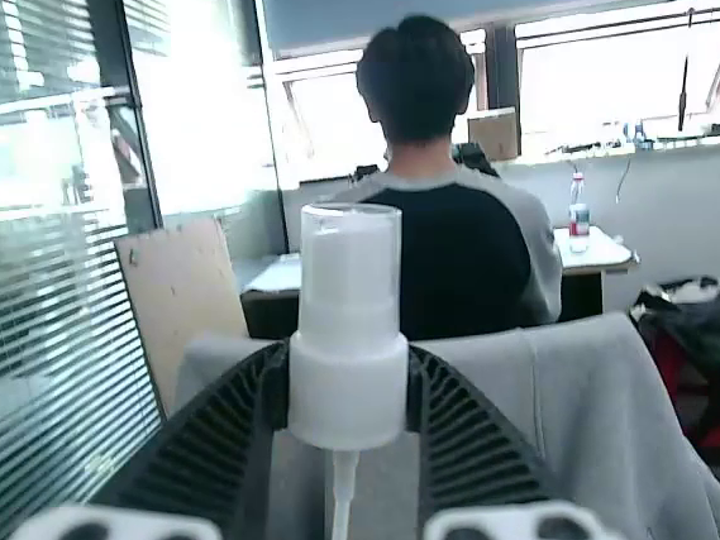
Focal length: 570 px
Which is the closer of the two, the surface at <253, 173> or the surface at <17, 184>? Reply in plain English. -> Between the surface at <253, 173> and the surface at <17, 184>, the lens is nearest to the surface at <17, 184>.
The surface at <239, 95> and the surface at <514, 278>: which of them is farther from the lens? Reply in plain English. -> In terms of distance to the camera, between the surface at <239, 95> and the surface at <514, 278> the larger belongs to the surface at <239, 95>.
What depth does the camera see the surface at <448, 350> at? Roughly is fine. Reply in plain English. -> Looking through the camera, the surface at <448, 350> is about 558 millimetres away.
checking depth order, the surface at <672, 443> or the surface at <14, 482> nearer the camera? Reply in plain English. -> For the surface at <672, 443> versus the surface at <14, 482>, closer to the camera is the surface at <672, 443>.
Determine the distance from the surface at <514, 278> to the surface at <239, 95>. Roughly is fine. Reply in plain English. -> The distance from the surface at <514, 278> to the surface at <239, 95> is 1577 millimetres.
